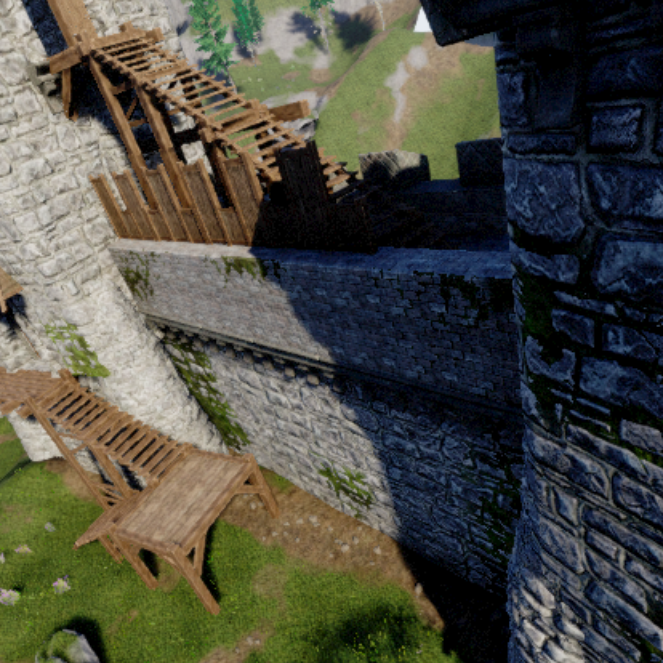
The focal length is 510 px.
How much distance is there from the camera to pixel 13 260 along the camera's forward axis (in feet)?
56.0

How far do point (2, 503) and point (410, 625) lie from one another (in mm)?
19192

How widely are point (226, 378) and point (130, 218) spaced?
6233 millimetres

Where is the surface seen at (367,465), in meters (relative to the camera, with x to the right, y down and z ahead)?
(1.05, 4.00, 14.83)

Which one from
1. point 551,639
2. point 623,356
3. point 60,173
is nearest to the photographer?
point 623,356

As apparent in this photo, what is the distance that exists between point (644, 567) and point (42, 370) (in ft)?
70.9

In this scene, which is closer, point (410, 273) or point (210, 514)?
point (410, 273)

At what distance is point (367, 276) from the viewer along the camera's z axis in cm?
1002

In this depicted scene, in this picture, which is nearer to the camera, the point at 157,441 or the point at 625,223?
the point at 625,223

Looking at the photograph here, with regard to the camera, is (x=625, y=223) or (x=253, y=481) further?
(x=253, y=481)

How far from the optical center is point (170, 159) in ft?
50.0

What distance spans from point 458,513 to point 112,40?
53.8 ft

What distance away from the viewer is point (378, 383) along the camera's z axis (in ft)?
38.2

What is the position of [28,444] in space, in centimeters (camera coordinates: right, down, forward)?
(-1505, 566, 2461)

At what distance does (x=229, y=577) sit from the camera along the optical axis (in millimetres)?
16710

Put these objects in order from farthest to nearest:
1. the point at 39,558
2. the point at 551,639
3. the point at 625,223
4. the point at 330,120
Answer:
the point at 330,120 → the point at 39,558 → the point at 551,639 → the point at 625,223

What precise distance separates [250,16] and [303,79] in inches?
532

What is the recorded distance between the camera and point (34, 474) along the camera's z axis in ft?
77.7

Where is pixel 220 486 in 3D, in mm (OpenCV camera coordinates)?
(-3691, 5153, 16399)

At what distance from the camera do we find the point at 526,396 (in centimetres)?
645

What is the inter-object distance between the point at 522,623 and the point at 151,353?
1506cm

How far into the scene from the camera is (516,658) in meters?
9.91

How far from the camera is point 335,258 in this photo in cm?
1088
